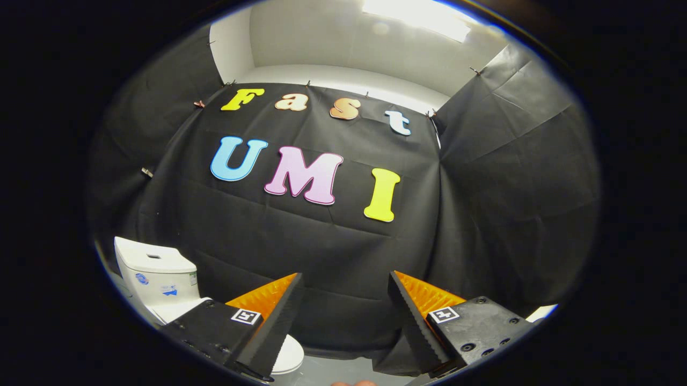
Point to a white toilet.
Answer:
(160, 281)

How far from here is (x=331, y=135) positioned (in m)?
1.001

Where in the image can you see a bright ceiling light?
[418, 16]

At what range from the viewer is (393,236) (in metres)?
0.859

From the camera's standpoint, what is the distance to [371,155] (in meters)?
0.998

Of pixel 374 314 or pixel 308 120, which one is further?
pixel 308 120

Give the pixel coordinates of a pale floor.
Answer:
(333, 369)

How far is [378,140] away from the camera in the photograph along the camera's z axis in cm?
104.6

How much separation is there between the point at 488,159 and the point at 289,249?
1.091 metres

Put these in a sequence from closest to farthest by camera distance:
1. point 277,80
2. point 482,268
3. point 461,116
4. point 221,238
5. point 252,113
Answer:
point 482,268
point 221,238
point 461,116
point 252,113
point 277,80

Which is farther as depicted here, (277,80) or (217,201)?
(277,80)

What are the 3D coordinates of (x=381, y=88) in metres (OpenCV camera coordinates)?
(0.421, -1.648, 1.793)

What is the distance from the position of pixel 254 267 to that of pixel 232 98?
1.532 metres

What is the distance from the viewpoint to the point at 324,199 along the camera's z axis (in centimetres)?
86.2

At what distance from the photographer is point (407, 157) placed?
3.427 feet

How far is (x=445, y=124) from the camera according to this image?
1.065m

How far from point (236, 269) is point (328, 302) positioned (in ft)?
1.590

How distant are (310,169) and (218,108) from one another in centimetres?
113.5

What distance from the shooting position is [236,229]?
0.741m

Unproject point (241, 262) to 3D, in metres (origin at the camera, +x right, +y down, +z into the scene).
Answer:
(-0.524, 0.353, 0.693)
